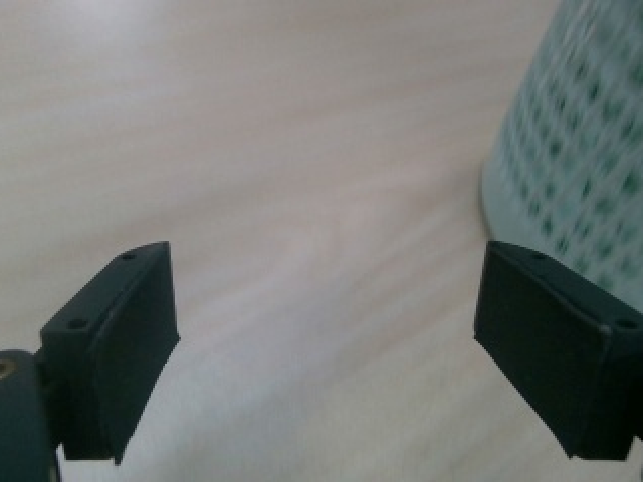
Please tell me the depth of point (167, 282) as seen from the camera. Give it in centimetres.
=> ~8.6 cm
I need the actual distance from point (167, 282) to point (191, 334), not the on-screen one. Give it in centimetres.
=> ~8.5 cm
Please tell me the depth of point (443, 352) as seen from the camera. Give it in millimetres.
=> ~186 mm
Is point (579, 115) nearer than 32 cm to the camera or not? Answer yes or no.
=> yes
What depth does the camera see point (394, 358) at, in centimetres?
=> ~17.9 cm
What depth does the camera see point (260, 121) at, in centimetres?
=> ~24.4 cm
